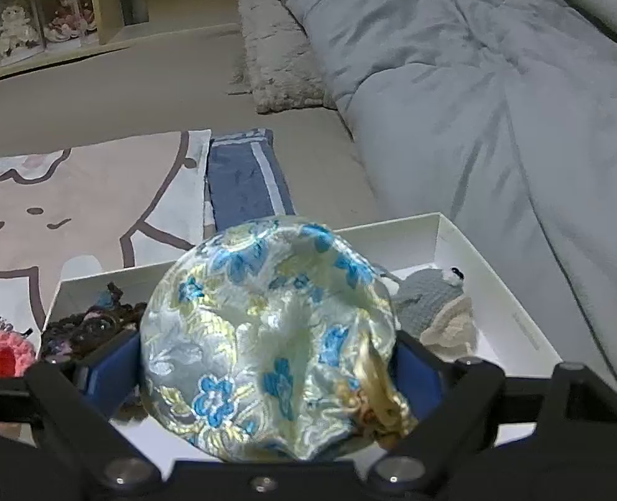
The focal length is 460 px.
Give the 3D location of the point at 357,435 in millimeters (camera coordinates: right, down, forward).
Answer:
(14, 49, 117)

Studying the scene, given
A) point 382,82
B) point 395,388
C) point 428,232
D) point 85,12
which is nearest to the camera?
point 395,388

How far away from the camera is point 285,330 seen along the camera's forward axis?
0.126 metres

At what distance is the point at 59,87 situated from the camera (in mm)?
831

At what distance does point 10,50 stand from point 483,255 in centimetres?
124.3

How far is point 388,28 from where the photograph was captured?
55.9cm

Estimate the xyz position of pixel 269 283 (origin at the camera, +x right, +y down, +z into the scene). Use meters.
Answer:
(-0.011, 0.010, 0.133)

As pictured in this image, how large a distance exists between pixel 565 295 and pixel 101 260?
0.391 m

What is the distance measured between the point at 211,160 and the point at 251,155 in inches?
1.95

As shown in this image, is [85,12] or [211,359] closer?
[211,359]

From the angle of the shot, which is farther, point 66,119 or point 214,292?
point 66,119

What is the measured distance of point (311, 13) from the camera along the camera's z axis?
629 mm

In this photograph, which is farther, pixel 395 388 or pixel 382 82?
pixel 382 82

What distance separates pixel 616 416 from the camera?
6.9 centimetres

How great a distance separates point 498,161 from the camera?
0.361 meters

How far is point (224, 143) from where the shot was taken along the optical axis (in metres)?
0.587

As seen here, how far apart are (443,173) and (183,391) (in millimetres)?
335

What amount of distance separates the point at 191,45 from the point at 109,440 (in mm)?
1044

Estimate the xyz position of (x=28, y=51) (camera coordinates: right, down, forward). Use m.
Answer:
(-0.739, -0.528, 0.990)

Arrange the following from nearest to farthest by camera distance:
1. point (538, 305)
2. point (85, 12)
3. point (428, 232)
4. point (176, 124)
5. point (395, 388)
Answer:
point (395, 388) → point (538, 305) → point (428, 232) → point (176, 124) → point (85, 12)

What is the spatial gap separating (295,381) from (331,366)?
1.0 centimetres

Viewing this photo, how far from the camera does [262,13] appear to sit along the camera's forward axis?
29.60 inches

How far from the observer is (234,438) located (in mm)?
111
